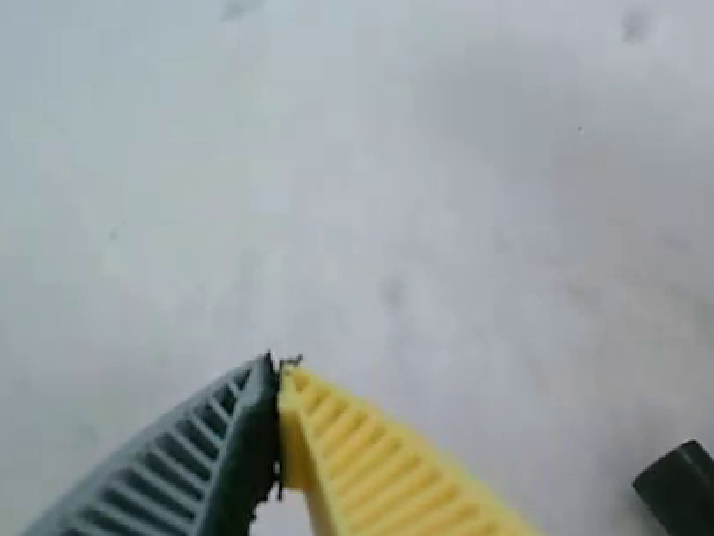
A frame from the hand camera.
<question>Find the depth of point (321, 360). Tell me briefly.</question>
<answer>Seen from the camera, point (321, 360) lies at a depth of 21.2cm.</answer>
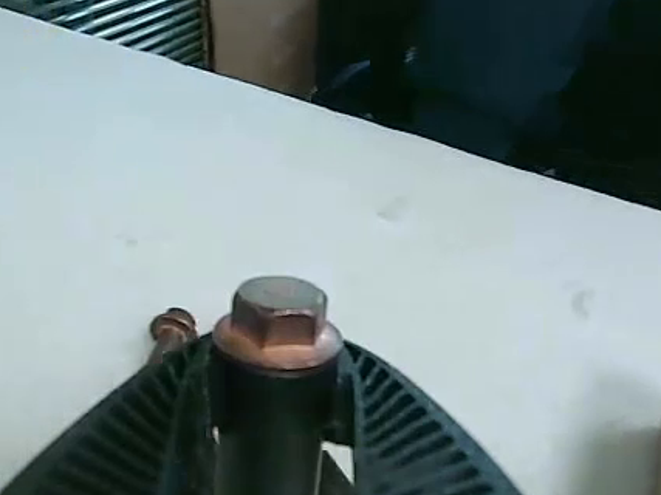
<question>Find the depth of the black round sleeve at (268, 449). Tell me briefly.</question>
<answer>Seen from the camera, the black round sleeve at (268, 449) lies at a depth of 12.1cm.</answer>
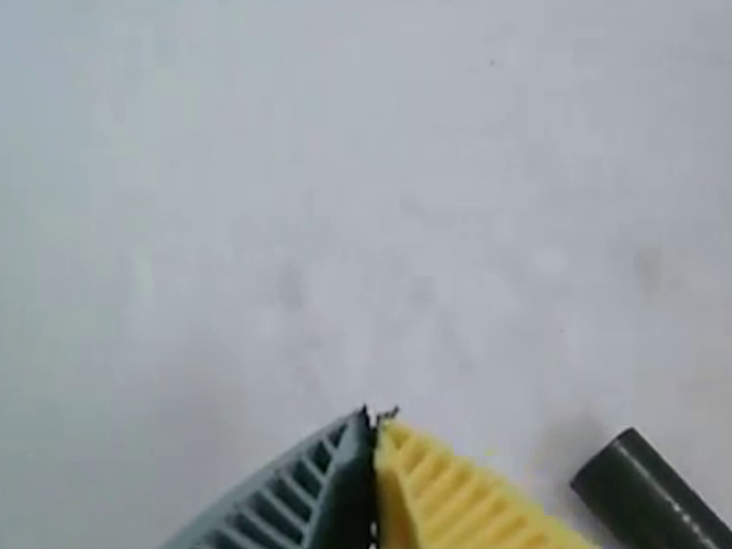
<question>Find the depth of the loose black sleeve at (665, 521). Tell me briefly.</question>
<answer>Seen from the camera, the loose black sleeve at (665, 521) lies at a depth of 15.6cm.</answer>
